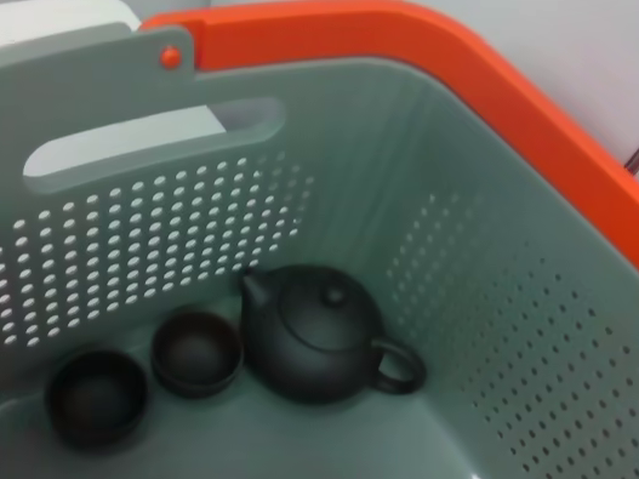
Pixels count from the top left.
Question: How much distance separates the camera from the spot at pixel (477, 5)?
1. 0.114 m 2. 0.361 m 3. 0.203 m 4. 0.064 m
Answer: 2. 0.361 m

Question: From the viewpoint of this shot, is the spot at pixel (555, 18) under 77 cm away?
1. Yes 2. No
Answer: 1. Yes

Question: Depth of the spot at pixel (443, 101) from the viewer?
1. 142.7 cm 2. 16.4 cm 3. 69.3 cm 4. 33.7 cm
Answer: 4. 33.7 cm

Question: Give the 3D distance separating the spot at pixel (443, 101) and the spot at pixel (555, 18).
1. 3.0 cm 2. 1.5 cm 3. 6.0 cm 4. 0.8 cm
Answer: 3. 6.0 cm

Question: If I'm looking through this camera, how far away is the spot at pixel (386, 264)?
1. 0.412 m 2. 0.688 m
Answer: 1. 0.412 m

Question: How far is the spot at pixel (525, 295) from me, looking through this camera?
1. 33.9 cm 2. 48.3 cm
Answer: 1. 33.9 cm

